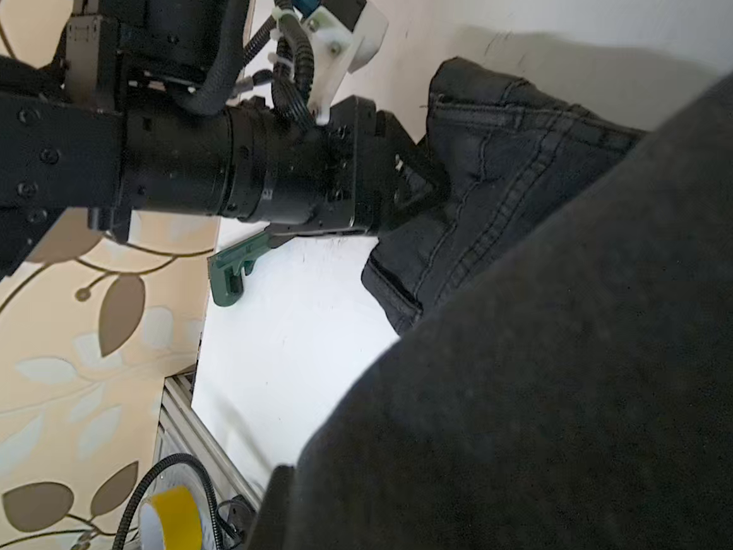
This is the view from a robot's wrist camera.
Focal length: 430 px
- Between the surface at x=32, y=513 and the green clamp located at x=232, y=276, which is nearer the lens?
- Measured from the camera, the closer of the green clamp located at x=232, y=276 and the surface at x=32, y=513 is the green clamp located at x=232, y=276.
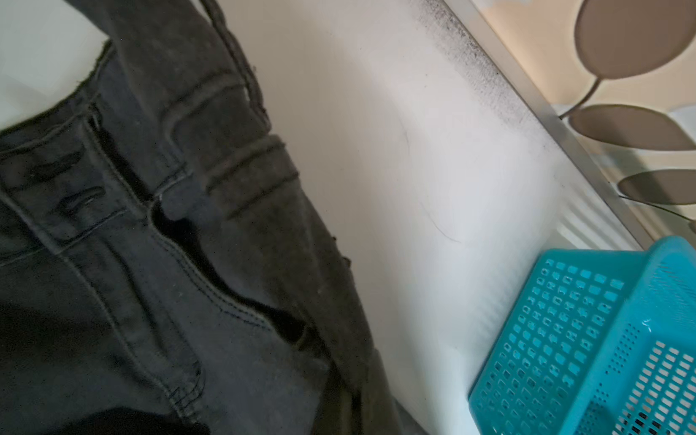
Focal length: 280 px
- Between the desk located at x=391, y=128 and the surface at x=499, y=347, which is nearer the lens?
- Measured from the camera, the closer of the surface at x=499, y=347 and the desk located at x=391, y=128 is the desk located at x=391, y=128.
